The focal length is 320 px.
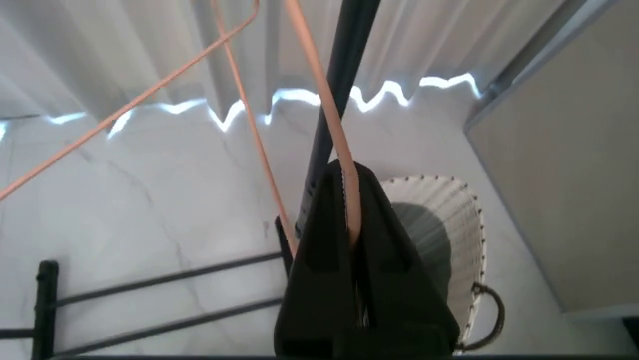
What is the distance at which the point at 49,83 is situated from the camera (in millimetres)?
1003

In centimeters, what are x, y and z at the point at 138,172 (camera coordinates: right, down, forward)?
(-62.6, -2.7, 111.9)

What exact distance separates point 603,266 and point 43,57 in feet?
5.656

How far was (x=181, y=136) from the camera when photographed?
1.192 meters

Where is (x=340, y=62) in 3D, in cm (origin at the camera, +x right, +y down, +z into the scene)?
(1.4, -7.3, 20.0)

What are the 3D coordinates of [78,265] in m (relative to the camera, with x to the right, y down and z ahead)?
(-0.738, 0.263, 0.981)

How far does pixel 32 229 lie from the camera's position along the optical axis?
100.2 centimetres

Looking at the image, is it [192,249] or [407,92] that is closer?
[192,249]

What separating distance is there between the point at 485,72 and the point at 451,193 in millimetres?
883

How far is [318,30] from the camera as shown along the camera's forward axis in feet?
3.338

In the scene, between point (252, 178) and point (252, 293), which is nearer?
point (252, 293)

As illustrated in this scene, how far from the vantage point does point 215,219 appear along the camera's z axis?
3.585 feet

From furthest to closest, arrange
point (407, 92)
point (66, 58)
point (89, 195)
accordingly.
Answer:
1. point (407, 92)
2. point (89, 195)
3. point (66, 58)

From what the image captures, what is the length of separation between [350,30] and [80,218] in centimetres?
118.5

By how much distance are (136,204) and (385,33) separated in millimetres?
1011

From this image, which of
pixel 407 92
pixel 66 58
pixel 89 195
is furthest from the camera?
pixel 407 92

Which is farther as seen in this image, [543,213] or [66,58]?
[543,213]

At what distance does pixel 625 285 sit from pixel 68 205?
1746 mm

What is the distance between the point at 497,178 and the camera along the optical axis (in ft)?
4.193

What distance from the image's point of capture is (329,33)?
40.81 inches

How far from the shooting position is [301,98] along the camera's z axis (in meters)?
1.309

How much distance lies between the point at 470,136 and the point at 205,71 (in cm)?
107.9

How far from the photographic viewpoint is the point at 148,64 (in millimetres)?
1026
